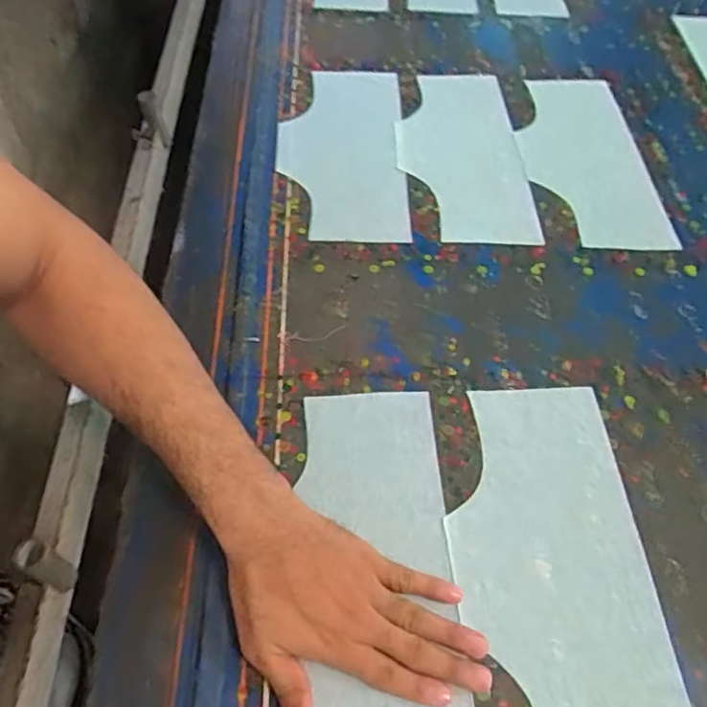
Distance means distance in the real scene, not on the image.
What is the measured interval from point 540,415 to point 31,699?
436 mm

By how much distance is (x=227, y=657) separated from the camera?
0.41 m

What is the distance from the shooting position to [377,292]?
587mm

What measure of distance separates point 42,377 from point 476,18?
112.1 centimetres

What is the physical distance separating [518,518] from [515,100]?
592mm

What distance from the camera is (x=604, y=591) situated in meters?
0.44

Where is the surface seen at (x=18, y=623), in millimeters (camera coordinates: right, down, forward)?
(-247, 199, 432)

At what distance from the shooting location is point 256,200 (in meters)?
0.65

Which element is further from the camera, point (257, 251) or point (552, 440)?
point (257, 251)

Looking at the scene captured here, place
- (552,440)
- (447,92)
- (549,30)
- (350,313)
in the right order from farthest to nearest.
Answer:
(549,30), (447,92), (350,313), (552,440)

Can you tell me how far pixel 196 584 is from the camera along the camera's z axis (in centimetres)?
42.9

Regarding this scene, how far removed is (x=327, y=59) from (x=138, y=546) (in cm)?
66.9

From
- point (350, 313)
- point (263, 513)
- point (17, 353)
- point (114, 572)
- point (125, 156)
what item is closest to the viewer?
point (263, 513)

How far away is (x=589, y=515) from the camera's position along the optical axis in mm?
477

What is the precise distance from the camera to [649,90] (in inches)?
33.21

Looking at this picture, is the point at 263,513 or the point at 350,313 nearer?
the point at 263,513

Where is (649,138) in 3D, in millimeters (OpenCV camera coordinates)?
(391, -284, 773)

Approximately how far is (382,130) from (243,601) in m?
0.57

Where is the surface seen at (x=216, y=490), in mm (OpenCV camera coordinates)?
(-91, 90, 386)

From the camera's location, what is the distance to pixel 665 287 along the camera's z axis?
62.5 cm

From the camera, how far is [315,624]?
39.0 centimetres

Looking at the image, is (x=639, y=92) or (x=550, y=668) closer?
(x=550, y=668)

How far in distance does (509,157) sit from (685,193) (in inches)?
8.60
